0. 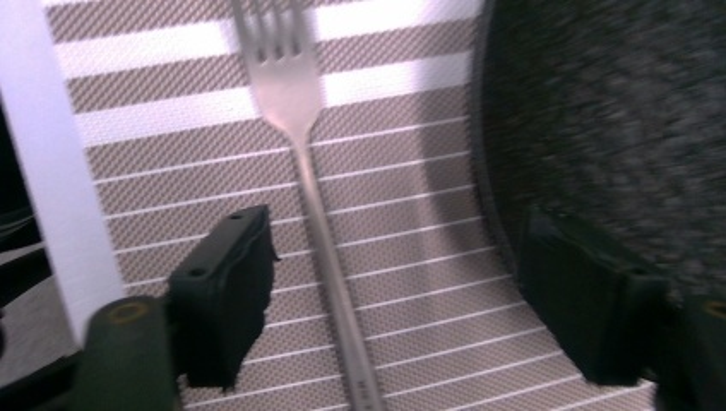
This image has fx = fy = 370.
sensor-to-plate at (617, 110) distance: 13.2 centimeters
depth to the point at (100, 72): 12.4 centimeters
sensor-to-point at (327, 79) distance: 13.1 centimeters
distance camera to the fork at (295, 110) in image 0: 13.1 centimeters
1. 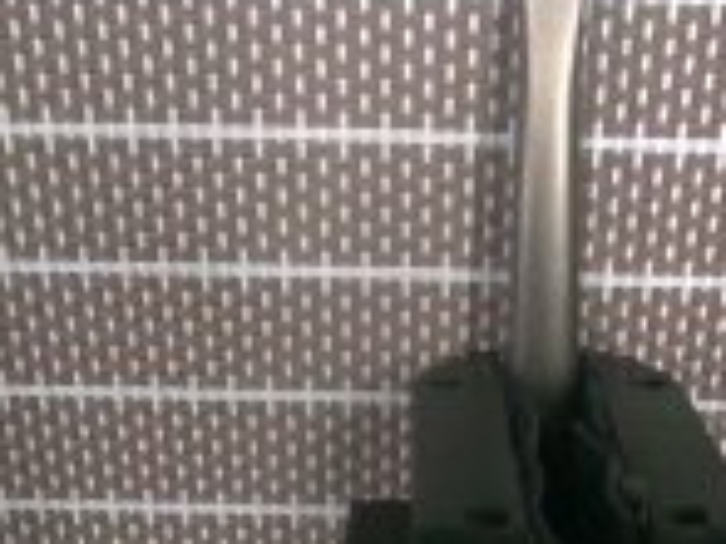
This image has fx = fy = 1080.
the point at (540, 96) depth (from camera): 9.5 centimeters
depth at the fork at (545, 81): 9.4 centimeters
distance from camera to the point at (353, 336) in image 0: 14.1 centimeters
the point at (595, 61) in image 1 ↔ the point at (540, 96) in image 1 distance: 0.6 centimeters
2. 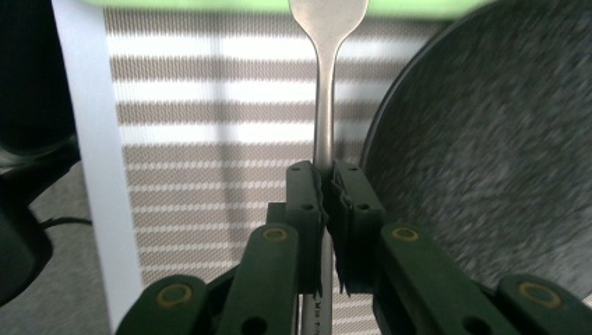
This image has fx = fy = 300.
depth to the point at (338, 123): 17.7 centimeters
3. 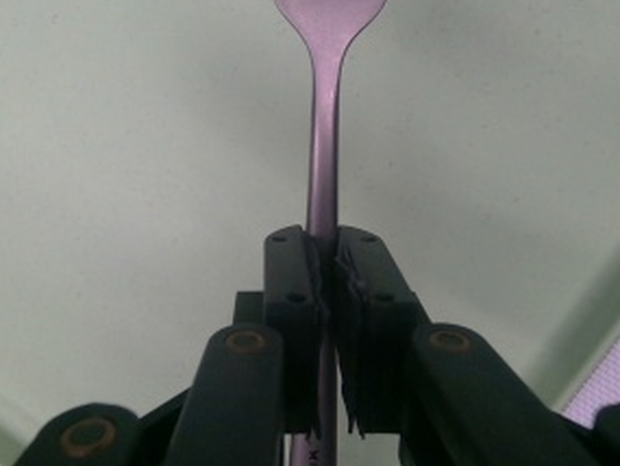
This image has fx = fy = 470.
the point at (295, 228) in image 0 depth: 13.7 centimeters
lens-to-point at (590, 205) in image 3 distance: 14.4 centimeters
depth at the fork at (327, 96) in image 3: 9.2 centimeters
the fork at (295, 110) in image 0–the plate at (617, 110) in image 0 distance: 11.5 centimeters
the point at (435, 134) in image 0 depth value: 13.7 centimeters
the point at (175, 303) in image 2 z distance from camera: 5.4 centimeters
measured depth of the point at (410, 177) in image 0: 13.9 centimeters
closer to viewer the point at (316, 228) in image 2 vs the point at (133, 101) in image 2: the point at (316, 228) in image 2
